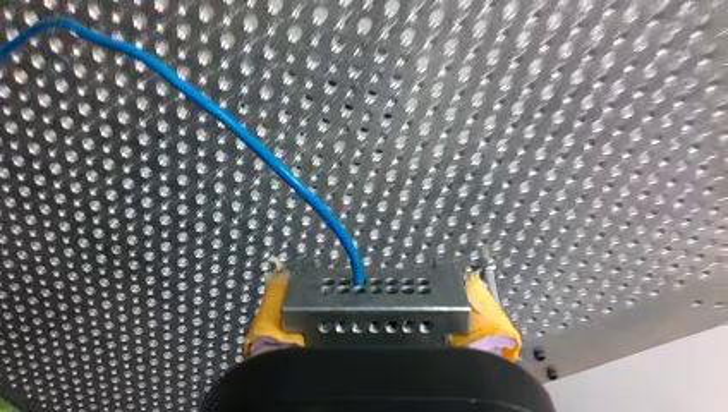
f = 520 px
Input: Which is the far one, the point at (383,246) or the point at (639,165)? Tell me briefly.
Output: The point at (383,246) sits farther back.
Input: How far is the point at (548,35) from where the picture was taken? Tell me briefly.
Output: 32.2 cm from the camera.
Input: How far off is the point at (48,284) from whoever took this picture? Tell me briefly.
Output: Looks like 47.7 cm.
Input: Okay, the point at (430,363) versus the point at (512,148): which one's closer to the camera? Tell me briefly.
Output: The point at (430,363) sits closer.
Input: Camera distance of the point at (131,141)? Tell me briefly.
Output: It's about 38.5 cm away.
